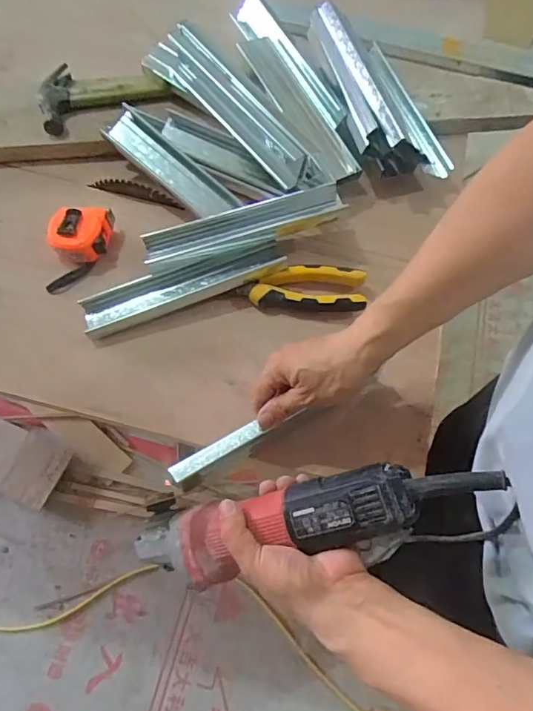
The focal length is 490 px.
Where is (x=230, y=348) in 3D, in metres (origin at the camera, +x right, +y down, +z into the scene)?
(-0.041, -0.007, 0.554)

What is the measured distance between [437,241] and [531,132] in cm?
9.0

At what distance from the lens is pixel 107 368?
0.536m

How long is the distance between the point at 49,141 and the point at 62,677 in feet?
3.519

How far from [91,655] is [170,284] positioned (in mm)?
940

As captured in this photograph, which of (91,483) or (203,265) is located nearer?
(203,265)

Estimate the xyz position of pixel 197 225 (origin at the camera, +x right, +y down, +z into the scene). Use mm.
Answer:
(-80, -151, 577)

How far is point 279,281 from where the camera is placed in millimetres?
580

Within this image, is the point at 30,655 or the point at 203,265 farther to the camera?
the point at 30,655

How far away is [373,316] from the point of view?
41.5cm

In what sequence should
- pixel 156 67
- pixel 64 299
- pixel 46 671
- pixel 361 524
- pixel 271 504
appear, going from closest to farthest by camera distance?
pixel 361 524, pixel 271 504, pixel 64 299, pixel 156 67, pixel 46 671

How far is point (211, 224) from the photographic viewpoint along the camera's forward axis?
0.579m

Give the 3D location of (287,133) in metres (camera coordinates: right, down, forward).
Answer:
(0.025, -0.259, 0.581)

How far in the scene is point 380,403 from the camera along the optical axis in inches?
20.82

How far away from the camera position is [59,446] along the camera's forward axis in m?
1.205

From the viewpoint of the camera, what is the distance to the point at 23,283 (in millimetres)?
578

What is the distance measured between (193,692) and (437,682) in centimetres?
95.0

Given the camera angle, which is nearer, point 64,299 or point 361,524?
point 361,524

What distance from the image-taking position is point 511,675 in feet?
0.974

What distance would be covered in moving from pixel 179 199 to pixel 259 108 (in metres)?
0.144

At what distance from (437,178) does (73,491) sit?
1.052 metres

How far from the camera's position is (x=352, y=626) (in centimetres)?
34.8

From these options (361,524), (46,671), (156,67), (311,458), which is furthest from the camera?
(46,671)
